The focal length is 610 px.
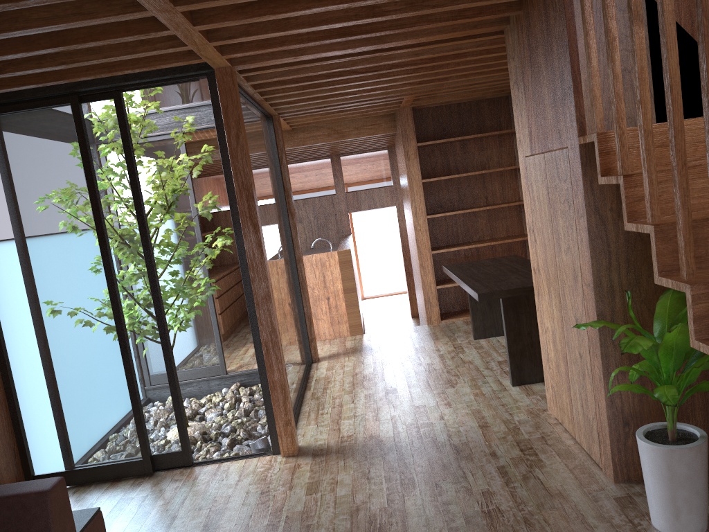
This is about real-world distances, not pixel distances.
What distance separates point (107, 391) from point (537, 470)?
249 cm

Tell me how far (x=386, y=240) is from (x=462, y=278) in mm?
6417

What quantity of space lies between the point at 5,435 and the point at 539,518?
3.01 metres

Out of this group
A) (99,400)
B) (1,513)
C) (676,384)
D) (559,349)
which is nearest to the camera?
(676,384)

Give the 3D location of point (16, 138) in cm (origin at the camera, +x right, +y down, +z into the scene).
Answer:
(-198, -74, 348)

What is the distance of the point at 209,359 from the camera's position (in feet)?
19.0

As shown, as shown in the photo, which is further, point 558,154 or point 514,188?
point 514,188

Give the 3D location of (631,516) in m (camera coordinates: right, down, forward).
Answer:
(1.12, 1.03, 2.57)

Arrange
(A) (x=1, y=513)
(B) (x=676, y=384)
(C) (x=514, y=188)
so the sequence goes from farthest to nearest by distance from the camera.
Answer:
(C) (x=514, y=188) → (A) (x=1, y=513) → (B) (x=676, y=384)

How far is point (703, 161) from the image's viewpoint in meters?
2.46

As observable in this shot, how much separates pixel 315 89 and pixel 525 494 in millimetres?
3104

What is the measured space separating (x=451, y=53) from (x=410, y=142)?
239 centimetres

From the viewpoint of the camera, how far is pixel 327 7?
2630 millimetres

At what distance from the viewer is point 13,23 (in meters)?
2.34

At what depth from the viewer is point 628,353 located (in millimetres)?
2774

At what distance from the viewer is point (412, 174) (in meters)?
6.40

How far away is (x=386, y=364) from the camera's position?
534 centimetres

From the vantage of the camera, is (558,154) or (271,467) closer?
(558,154)

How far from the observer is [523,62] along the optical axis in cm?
327

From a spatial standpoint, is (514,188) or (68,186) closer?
(68,186)

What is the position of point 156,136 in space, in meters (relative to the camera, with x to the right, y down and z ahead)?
(-1.87, -1.19, 5.52)

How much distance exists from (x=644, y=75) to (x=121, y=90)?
276cm

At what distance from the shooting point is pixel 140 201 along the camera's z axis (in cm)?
357
